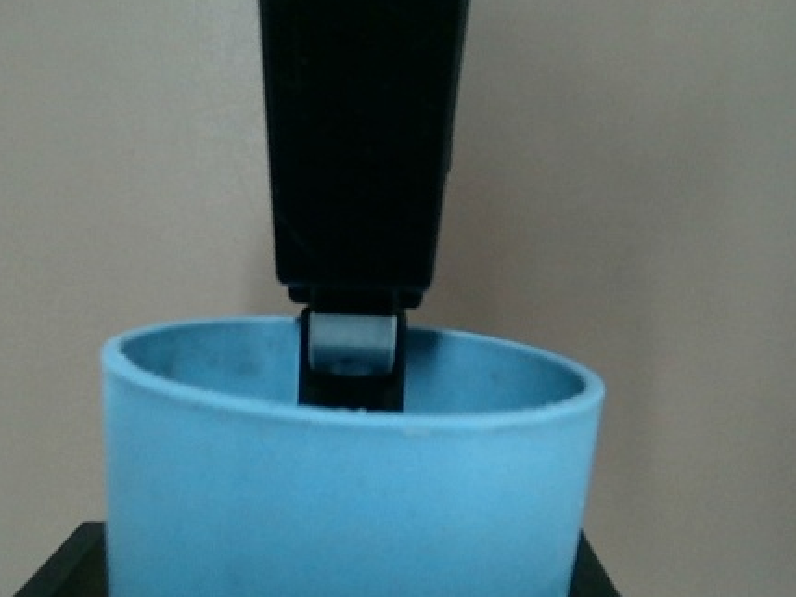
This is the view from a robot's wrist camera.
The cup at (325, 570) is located 6cm from the end effector's fingertips.
